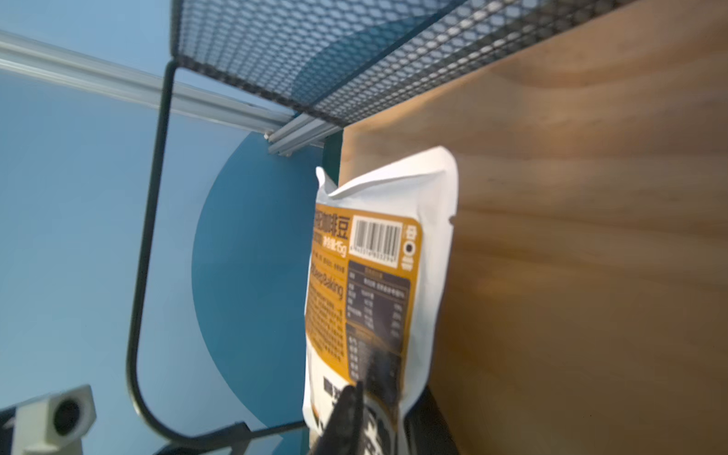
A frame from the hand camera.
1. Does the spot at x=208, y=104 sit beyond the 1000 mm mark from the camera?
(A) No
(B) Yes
(A)
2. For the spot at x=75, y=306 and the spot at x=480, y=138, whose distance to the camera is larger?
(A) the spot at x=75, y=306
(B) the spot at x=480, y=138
(A)
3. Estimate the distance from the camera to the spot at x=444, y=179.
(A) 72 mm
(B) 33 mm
(A)
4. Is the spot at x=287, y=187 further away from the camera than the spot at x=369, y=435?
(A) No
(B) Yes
(B)
